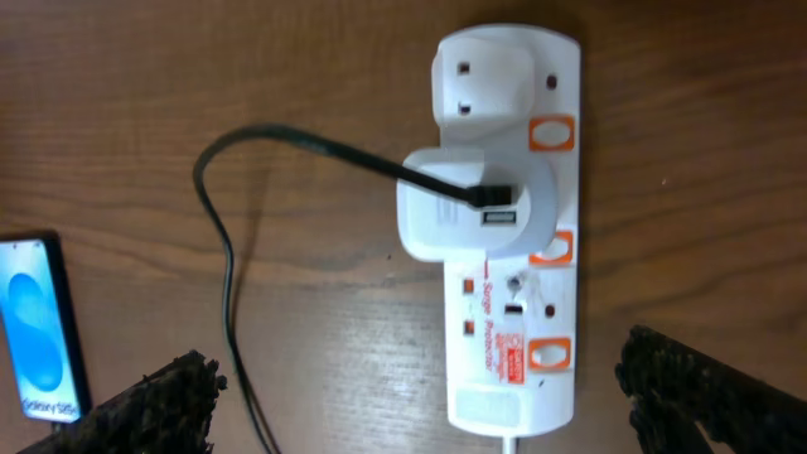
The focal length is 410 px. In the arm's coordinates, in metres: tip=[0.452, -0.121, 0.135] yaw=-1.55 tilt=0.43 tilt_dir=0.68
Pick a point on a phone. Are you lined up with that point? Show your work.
Phone: at (34, 291)
Going straight down, the gripper lands at: (463, 272)
Gap right in the image ≈ -0.349 m
Gap up in the image ≈ -0.045 m
Image right, in the arm's axes = (cos(yaw), sin(yaw)) = (cos(-1.55), sin(-1.55)) = (0.021, -1.000)
Image up, in the arm's axes = (-sin(yaw), cos(yaw)) = (1.000, 0.021)
Move = gap right × image right + gap up × image up = -0.349 × (0.021, -1.000) + (-0.045) × (1.000, 0.021) = (-0.052, 0.348) m
Goal = tip + move = (0.452, -0.121) + (-0.052, 0.348) = (0.400, 0.227) m
Length of the move = √((-0.052)² + 0.348²) = 0.352 m
Lined up (within 0.02 m)? 0.352 ≥ 0.02, so no
